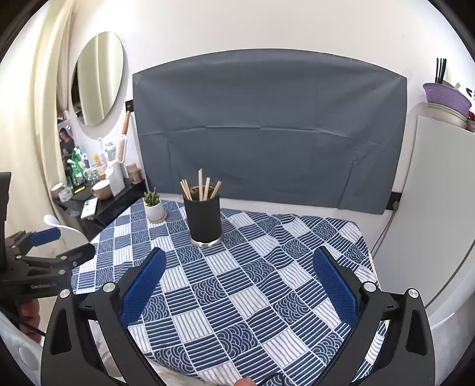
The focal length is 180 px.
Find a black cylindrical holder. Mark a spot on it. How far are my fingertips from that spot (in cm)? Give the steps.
Where the fingertips would meet: at (239, 248), depth ≈ 12.9 cm
Black cylindrical holder: at (203, 215), depth ≈ 49.6 cm
Forward = object depth − fingertip depth = 49.6 − 12.9 = 36.7 cm
Right of the fingertips ≈ -9.4 cm
Down from the fingertips ≈ 1.1 cm
Total distance = √(forward² + right² + down²) = √(36.7² + (-9.4)² + 1.1²) = 37.9 cm
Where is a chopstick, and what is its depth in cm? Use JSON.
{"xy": [207, 185], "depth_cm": 55.1}
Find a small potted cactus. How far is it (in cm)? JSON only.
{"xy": [156, 212], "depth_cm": 62.8}
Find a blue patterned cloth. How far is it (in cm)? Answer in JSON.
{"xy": [241, 307], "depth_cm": 36.3}
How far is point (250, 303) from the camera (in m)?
0.372
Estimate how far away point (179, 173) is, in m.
0.786
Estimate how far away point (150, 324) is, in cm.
30.5
